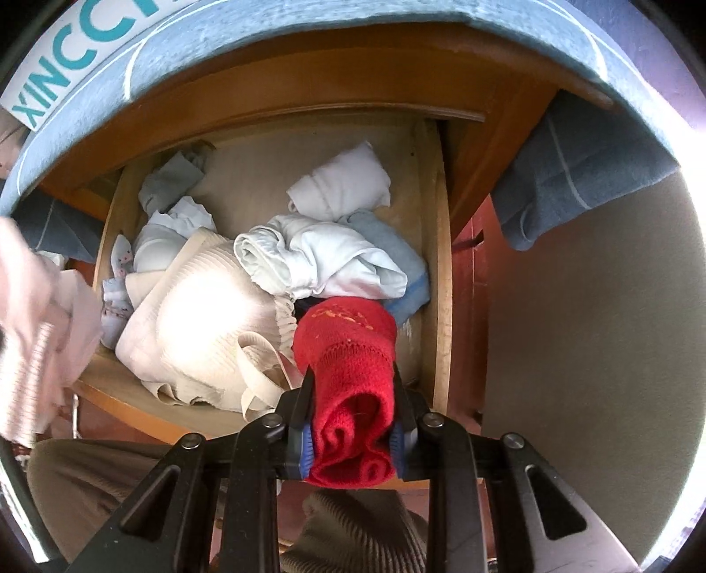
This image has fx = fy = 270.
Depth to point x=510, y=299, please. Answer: 312 mm
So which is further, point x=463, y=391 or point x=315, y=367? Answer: Point x=463, y=391
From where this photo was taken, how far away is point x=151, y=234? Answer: 223 mm
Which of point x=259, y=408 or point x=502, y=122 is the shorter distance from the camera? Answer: Point x=502, y=122
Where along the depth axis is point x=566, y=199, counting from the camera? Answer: 104 mm
